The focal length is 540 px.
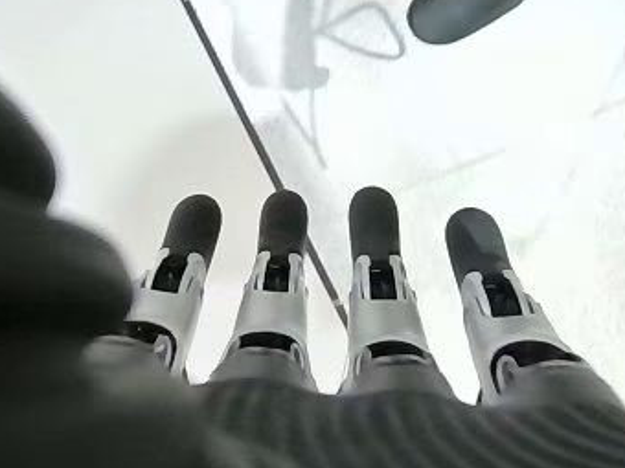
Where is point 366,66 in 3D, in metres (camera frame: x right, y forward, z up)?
(0.053, 0.537, 0.165)

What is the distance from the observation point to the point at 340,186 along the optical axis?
1.888ft

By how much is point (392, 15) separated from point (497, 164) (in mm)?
176

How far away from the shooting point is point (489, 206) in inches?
21.86

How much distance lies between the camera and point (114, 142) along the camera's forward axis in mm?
323

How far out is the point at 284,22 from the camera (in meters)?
0.538

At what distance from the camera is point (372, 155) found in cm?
56.1

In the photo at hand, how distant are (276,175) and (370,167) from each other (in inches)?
3.94

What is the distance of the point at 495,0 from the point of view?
468 mm

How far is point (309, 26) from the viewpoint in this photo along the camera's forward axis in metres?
0.535

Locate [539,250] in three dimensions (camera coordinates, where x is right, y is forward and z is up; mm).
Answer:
(225, 559, -16)

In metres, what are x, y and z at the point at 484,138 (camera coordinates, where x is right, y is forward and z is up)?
(0.166, 0.538, 0.093)

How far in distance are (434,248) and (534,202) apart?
10.5 centimetres

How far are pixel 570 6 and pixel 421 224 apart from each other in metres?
0.239

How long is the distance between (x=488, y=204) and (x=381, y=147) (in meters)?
0.120

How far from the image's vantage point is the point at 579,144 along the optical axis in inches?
20.64

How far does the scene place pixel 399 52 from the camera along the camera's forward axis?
52.8 centimetres
